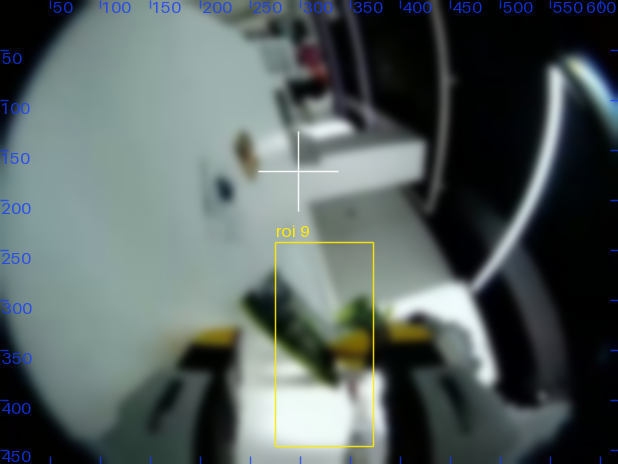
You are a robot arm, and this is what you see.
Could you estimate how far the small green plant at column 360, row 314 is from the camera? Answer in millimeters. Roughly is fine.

roughly 1050 mm

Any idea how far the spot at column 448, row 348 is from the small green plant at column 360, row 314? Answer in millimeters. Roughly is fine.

roughly 958 mm

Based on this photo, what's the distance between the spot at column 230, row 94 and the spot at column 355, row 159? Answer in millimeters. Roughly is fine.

roughly 2734 mm

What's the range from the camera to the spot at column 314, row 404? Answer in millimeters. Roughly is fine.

roughly 264 mm

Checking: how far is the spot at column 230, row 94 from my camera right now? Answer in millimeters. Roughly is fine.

roughly 220 mm

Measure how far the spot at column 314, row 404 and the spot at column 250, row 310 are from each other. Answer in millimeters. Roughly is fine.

roughly 269 mm

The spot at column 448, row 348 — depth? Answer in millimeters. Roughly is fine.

roughly 158 mm

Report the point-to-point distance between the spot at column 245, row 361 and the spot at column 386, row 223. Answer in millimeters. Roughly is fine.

roughly 3563 mm

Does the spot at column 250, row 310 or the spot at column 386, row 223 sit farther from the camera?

the spot at column 386, row 223

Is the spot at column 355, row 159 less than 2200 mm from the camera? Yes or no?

no

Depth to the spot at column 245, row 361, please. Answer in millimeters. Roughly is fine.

roughly 135 mm

